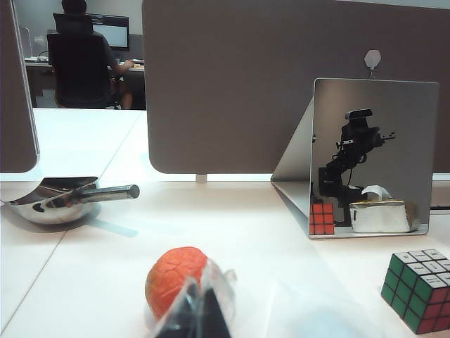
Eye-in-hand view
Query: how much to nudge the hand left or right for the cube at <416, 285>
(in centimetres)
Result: right: 19.1
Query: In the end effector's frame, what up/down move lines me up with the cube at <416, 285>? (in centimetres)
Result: down: 17.4
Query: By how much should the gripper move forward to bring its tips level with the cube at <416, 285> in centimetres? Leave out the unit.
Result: 15.9
